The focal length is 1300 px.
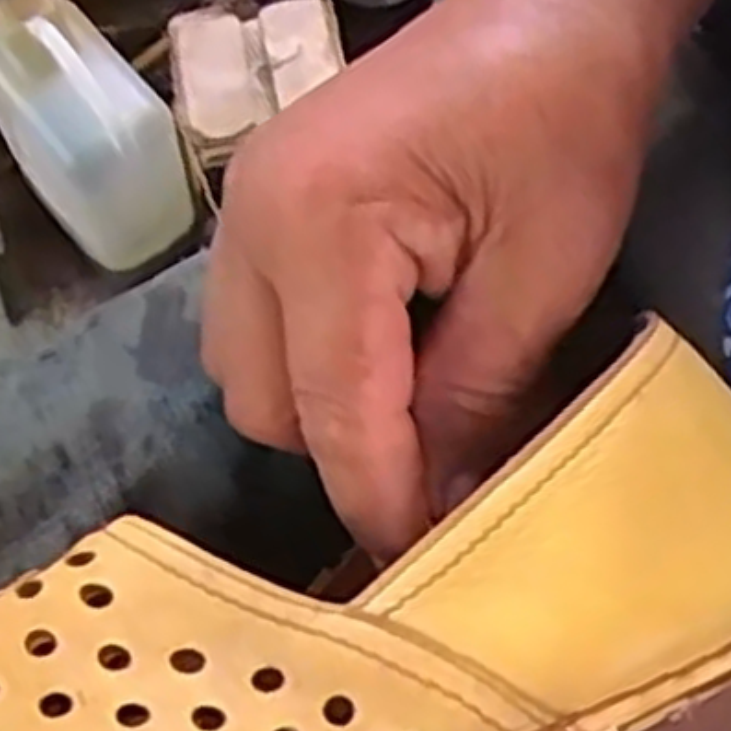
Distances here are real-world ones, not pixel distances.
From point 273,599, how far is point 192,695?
0.89 inches

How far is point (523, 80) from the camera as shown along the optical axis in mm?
241

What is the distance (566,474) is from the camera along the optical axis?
0.229 metres

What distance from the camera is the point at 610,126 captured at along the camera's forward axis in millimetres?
247

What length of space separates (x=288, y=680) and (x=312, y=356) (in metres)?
0.058

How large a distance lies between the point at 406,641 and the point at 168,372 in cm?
9.4

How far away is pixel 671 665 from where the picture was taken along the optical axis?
8.93 inches

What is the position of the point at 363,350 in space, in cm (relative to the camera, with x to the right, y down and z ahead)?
(0.0, -0.3, 23.3)

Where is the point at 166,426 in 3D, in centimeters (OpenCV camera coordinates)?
(-4.3, 1.3, 27.9)

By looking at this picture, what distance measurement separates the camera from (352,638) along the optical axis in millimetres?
229

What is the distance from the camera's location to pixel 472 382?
24.4 centimetres

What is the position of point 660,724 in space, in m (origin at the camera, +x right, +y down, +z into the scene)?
(0.050, 0.061, 0.221)

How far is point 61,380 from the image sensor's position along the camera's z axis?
0.294 m

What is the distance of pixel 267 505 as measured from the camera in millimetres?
278

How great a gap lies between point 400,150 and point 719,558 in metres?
0.092

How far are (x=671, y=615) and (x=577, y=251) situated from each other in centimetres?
6.9

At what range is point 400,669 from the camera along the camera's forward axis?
0.738 feet
